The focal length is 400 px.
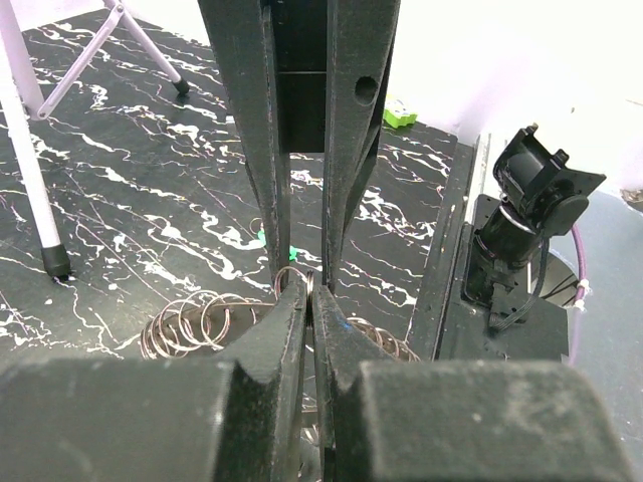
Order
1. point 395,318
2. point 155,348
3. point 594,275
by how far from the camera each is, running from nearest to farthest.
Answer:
1. point 155,348
2. point 395,318
3. point 594,275

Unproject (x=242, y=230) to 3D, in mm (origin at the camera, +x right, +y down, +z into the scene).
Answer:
(-76, -15, 419)

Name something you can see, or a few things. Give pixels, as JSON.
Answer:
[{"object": "keyring", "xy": [293, 276]}]

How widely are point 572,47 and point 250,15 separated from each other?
61.2cm

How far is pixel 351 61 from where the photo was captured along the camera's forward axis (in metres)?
0.133

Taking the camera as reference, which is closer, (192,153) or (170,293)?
(170,293)

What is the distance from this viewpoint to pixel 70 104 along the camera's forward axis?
1.679ft

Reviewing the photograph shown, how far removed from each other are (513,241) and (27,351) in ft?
1.518

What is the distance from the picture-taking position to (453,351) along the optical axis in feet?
1.216

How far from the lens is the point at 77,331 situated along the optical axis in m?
0.311

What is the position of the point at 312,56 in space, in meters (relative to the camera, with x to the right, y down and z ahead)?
(0.000, -0.074, 0.155)

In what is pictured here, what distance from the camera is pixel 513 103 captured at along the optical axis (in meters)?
0.628

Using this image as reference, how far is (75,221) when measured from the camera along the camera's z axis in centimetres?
38.5

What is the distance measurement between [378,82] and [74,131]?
1.550 feet

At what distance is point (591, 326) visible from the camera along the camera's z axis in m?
0.424

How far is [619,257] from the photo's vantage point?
1.708ft

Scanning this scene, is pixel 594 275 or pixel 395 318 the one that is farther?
pixel 594 275

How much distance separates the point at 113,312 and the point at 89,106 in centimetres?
33.2
